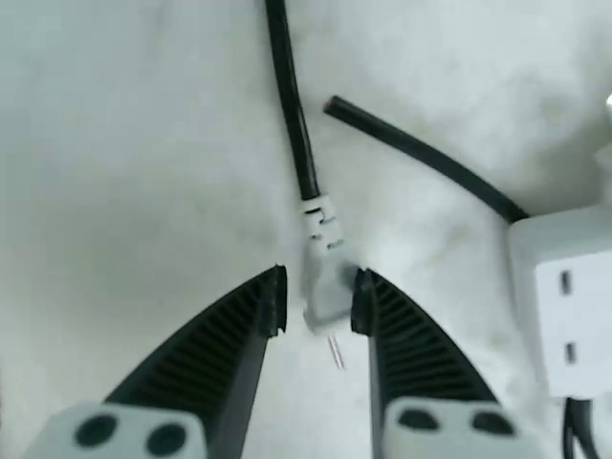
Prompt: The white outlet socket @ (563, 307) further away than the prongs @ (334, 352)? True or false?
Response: false

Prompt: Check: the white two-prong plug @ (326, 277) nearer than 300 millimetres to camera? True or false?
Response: true

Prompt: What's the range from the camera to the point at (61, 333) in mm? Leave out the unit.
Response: 135

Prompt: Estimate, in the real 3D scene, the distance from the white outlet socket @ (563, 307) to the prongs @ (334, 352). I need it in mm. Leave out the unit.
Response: 67

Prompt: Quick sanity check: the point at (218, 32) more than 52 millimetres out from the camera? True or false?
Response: true

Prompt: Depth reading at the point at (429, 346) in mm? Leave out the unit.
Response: 95

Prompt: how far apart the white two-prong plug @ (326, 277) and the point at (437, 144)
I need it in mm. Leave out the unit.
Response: 48

